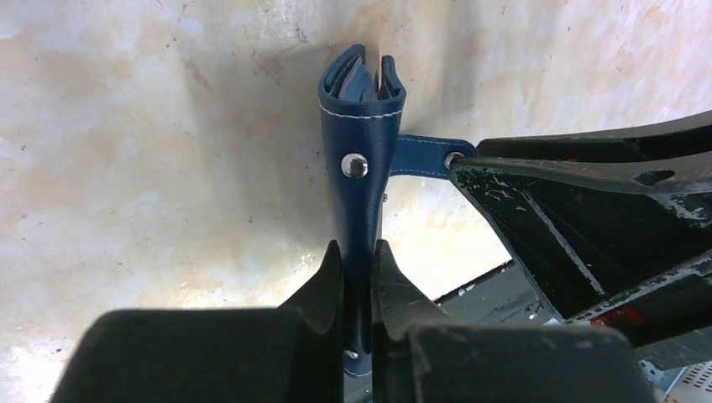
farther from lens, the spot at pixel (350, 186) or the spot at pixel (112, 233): the spot at pixel (112, 233)
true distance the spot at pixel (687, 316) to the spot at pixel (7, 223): 215 mm
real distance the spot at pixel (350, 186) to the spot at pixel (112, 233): 92 mm
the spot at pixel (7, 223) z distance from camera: 109 mm
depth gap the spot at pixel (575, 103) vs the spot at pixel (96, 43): 147 mm
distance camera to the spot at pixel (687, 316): 117 mm
